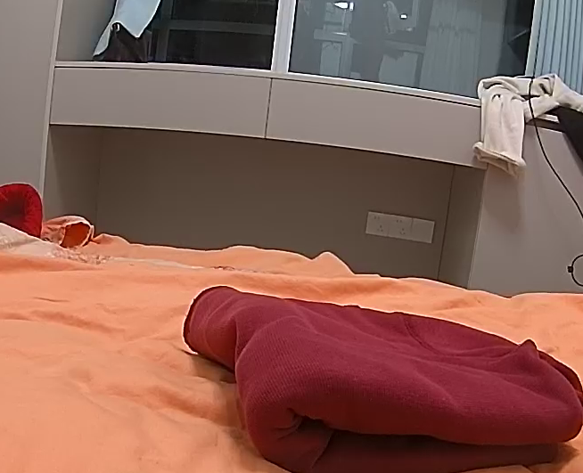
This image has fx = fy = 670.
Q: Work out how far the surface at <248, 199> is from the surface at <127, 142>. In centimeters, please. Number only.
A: 53.1
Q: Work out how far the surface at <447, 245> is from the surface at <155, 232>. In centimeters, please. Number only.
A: 111.4
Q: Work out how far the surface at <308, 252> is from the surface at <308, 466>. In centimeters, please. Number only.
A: 228.3
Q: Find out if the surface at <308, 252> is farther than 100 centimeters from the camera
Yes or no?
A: Yes.
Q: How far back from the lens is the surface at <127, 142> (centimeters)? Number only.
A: 256.4
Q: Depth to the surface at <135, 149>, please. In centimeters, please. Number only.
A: 256.6
